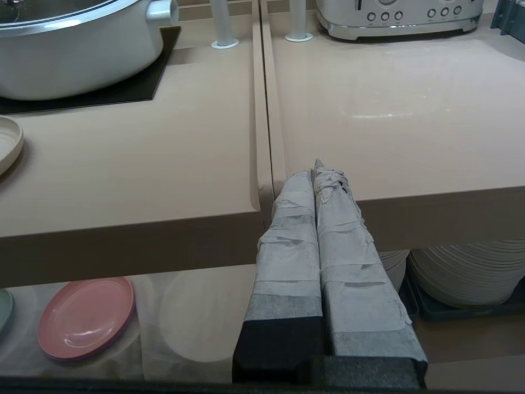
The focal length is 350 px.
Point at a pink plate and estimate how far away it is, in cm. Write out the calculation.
Position in the image: (87, 313)
Edges: (38, 324), (130, 314)
Size in pixels = sqrt((130 - 38)**2 + (324 - 314)**2) = 93 px
True size ~ 18.8 cm
Distance = focal length * true size / size in pixels = 350 * 18.8 / 93 = 70.8 cm
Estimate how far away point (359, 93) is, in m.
0.50
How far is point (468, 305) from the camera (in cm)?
69.9
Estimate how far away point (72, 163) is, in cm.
42.1
